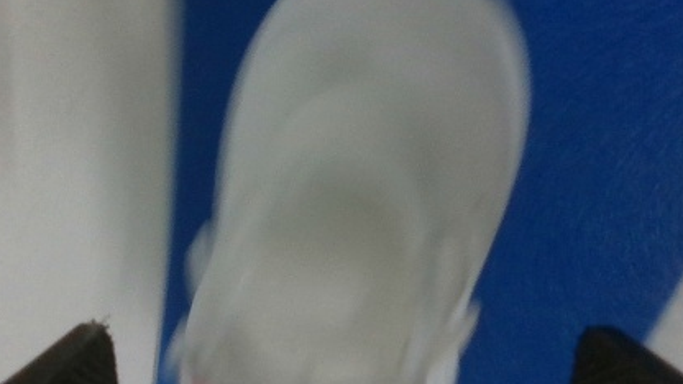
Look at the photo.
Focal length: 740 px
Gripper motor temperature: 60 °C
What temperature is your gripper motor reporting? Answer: My gripper motor is reporting 60 °C.
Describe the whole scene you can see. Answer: A blurry, whitish object with a rounded end fills the middle of the view, resting over a blue area. Pale areas show at the left and lower right, and dark gripper tips poke in at the bottom corners.
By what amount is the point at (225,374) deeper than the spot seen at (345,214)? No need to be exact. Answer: In this image, the point at (225,374) is behind the spot seen at (345,214) by roughly 1 in.
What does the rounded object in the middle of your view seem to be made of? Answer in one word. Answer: Plastic
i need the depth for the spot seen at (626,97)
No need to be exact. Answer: Looking through the camera, the spot seen at (626,97) is about 5 in away.
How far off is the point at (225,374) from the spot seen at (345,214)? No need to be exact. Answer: The estimated distance from the point at (225,374) to the spot seen at (345,214) is 2 in.
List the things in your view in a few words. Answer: Whitish rounded object, blue surface, pale areas, dark gripper tips
